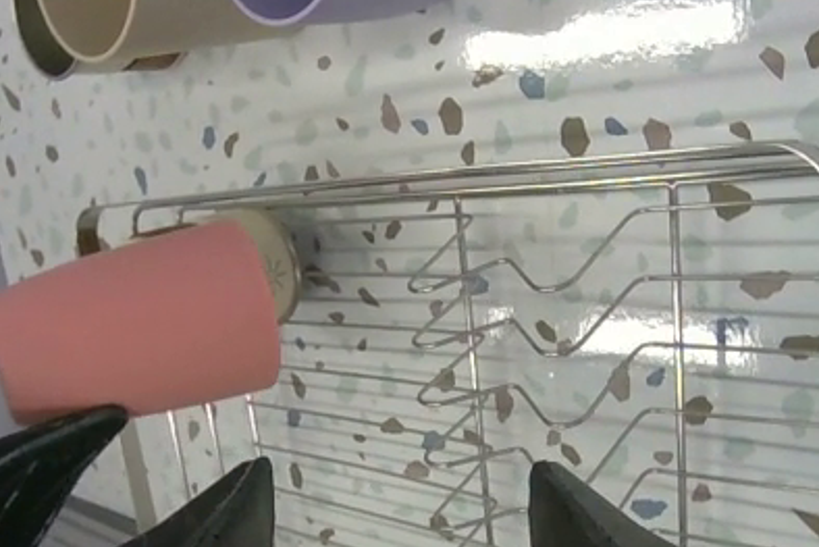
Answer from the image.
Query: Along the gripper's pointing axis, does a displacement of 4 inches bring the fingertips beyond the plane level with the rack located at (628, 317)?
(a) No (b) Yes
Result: a
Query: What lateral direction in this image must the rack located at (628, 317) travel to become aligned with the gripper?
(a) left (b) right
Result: a
